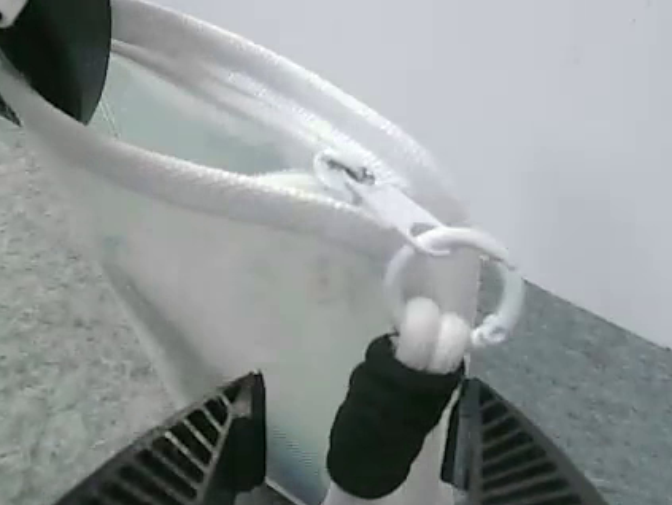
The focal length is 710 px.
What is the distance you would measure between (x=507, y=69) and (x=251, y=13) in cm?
24.3

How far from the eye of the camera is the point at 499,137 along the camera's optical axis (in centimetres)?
52.0

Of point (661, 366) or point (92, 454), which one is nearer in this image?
point (92, 454)

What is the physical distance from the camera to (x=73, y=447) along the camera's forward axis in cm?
29.0

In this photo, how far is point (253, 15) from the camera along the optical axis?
62.4 centimetres

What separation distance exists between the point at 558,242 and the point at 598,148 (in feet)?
0.244

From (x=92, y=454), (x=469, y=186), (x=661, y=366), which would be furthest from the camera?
(x=469, y=186)

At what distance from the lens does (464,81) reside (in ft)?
1.715

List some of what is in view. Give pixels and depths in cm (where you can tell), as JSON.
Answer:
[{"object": "slider", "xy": [353, 177]}, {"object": "pale wall", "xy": [560, 57], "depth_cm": 47.4}, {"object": "black-wrapped white pull cord", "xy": [393, 415]}]

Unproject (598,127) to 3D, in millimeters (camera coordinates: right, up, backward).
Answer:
(172, 82, -474)

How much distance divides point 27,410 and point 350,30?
387 mm

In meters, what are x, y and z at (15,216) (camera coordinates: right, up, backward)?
(-0.190, 0.021, -0.420)

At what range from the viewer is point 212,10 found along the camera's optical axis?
64.2 cm

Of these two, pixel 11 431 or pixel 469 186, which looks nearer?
pixel 11 431

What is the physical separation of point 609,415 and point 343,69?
345 millimetres

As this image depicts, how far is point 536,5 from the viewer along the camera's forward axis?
1.553 ft

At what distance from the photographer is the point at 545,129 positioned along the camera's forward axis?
0.497m

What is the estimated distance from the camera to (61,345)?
1.104 feet
